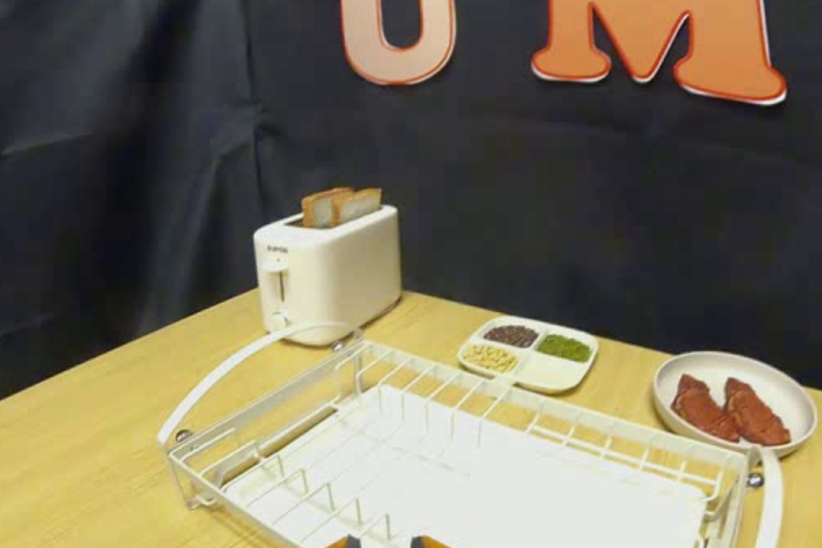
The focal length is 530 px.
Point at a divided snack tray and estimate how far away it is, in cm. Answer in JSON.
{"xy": [529, 350], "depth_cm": 60.9}
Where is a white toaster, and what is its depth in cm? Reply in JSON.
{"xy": [326, 269], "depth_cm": 59.1}
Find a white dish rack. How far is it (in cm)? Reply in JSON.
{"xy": [464, 467], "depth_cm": 43.3}
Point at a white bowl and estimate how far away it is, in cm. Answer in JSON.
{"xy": [734, 402], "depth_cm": 47.7}
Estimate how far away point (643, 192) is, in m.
0.620
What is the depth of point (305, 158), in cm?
99.5
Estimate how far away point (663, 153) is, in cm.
57.9
